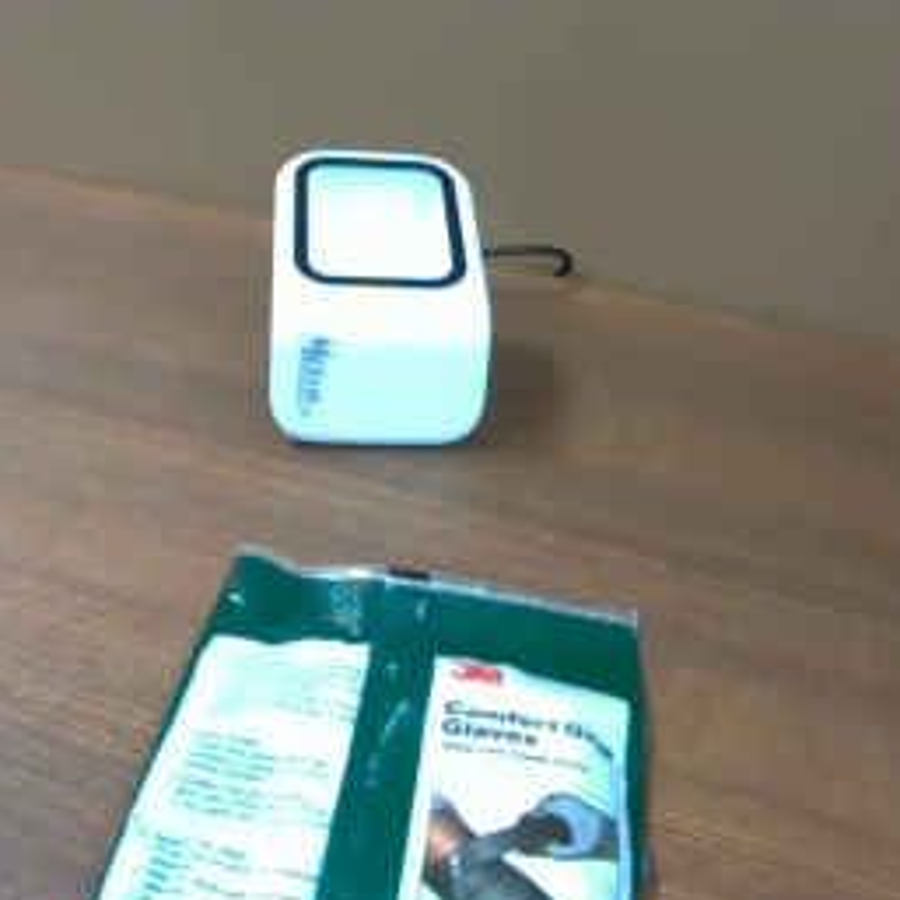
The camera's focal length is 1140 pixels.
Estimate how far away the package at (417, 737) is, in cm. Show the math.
Physical size ≈ 14.0 cm
Edges: (162, 737), (646, 737)
Apparent size = 646 − 162 = 484 px
Distance = focal length × physical size ÷ apparent size = 1140 × 14.0 ÷ 484 = 33.0 cm
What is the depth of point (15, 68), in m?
0.697
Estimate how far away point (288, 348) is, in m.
0.452
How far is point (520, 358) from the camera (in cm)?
55.0
